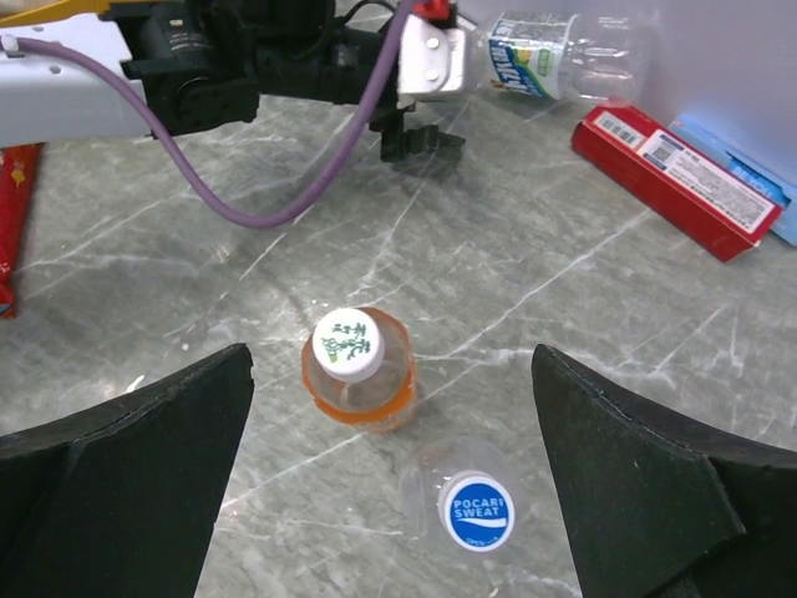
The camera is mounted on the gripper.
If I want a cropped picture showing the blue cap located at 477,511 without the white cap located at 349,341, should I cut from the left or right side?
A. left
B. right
A. left

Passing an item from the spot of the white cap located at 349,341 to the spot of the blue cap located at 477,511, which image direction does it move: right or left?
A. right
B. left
A. right

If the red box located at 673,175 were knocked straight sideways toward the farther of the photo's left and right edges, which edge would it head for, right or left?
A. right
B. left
B. left

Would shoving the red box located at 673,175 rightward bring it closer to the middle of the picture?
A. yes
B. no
B. no

